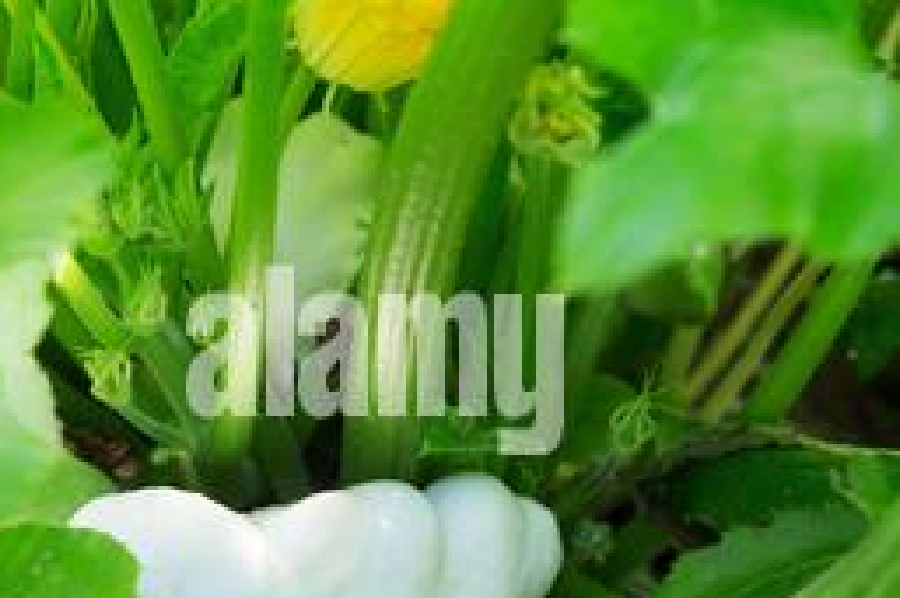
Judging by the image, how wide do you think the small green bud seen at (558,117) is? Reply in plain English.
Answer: A gripper closing on the small green bud seen at (558,117) needs an opening of about 2.3 cm.
